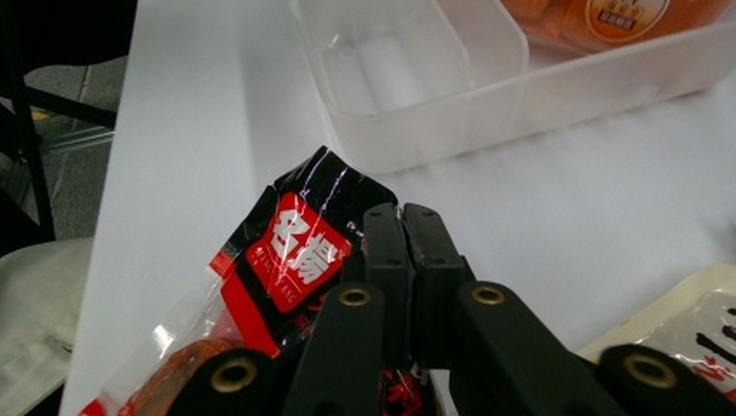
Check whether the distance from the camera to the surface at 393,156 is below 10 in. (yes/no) Yes
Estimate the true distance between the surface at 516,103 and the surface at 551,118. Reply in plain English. Just about 1.3 in.
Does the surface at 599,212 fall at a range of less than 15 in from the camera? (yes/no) Yes
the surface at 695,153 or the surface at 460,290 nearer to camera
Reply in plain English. The surface at 460,290 sits closer.
